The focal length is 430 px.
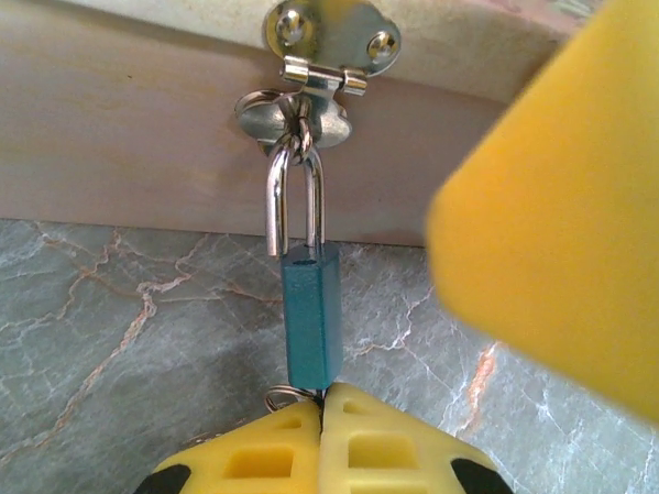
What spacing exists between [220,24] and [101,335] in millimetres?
80

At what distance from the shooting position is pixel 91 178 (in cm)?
9.8

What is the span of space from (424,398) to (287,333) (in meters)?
0.07

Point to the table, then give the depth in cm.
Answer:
(101, 316), 10.7 cm

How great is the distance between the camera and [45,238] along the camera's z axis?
4.37 inches

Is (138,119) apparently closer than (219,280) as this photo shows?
Yes

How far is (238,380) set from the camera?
0.371 ft

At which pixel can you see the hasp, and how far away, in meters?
[320,42], 0.070 meters

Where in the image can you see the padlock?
[308, 316]

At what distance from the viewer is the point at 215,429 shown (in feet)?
0.35

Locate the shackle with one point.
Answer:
[297, 196]

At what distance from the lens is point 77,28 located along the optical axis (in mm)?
64

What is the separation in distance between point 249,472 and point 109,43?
7.3 cm

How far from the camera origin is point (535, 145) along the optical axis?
0.04 m

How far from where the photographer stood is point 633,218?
0.03 meters

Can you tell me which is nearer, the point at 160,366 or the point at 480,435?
the point at 160,366

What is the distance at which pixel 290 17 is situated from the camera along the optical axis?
6.6cm

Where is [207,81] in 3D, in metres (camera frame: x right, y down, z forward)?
(-0.022, -0.029, 0.076)

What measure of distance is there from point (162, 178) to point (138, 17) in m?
0.04

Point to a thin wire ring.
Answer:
(279, 395)

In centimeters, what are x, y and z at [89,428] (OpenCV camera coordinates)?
(-5.5, 4.1, 9.6)

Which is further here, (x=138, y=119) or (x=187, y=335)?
(x=187, y=335)
